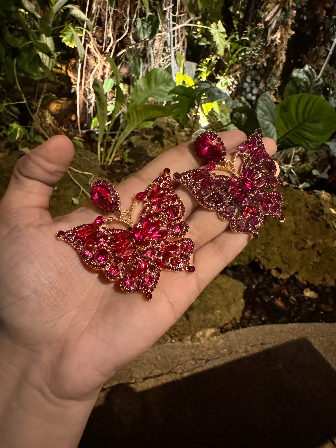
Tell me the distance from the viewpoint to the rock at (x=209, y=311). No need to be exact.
I'd estimate 31 in.
